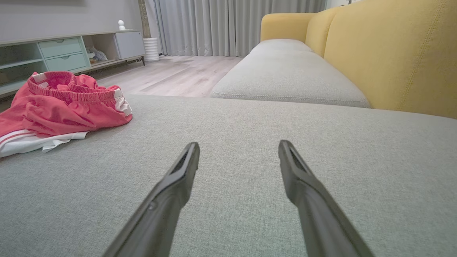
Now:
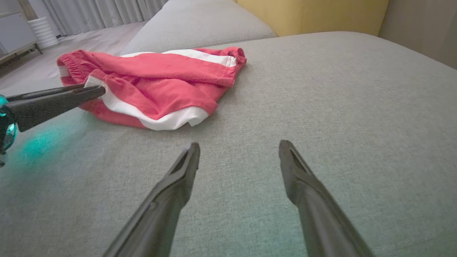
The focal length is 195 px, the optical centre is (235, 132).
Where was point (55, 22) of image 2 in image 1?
[161, 43]
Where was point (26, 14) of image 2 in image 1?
[144, 33]
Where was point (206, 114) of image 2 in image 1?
hidden
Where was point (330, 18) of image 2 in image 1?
[441, 101]
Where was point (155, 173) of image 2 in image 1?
[255, 249]
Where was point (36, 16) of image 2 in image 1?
[150, 36]
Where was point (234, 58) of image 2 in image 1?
moved
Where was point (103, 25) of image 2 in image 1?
[196, 53]
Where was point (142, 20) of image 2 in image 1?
[228, 55]
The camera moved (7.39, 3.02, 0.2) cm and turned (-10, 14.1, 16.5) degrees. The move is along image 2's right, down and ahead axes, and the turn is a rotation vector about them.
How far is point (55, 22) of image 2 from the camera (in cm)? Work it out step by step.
Match in image 1: (161, 43)
Lens distortion: too large to triangulate
Depth by eye ≈ 305.7 cm
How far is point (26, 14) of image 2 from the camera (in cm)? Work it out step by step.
Match in image 1: (144, 33)
Lens distortion: too large to triangulate
Depth by eye ≈ 241.8 cm
